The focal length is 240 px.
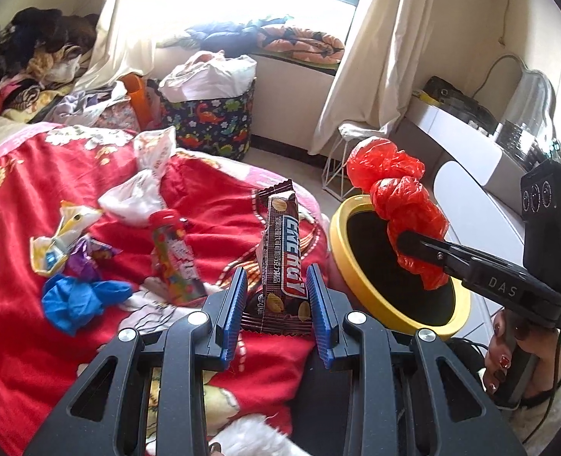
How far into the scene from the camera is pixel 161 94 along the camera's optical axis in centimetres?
95.5

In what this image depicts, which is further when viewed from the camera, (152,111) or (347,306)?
(152,111)

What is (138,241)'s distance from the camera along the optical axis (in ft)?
0.74

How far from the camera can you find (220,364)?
67mm

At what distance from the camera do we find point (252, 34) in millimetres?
1052

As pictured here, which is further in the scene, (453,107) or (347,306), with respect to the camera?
(453,107)

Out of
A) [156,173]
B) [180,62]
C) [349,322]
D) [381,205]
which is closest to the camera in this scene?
[349,322]

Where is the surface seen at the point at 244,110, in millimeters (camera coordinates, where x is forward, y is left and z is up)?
(1117, 185, 610)

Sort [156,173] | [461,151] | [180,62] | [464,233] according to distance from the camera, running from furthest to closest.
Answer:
[180,62] > [461,151] > [464,233] > [156,173]

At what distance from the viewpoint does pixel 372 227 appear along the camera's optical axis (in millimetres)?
415

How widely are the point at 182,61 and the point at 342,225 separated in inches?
63.21

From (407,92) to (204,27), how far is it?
53.01 inches

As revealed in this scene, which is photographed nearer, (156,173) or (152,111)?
(156,173)

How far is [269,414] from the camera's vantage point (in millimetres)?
151

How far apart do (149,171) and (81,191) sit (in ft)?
0.37

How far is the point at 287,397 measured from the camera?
170 millimetres

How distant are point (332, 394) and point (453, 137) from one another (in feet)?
3.11

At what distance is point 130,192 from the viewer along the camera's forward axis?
22.4 cm

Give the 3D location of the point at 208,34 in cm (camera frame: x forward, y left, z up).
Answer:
(107.9, 45.2, 123.1)

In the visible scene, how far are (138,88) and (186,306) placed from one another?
155.5cm

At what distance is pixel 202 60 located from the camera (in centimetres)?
91.7

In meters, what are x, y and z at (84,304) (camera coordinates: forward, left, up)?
(0.128, 0.150, -0.061)

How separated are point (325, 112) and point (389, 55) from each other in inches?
19.71
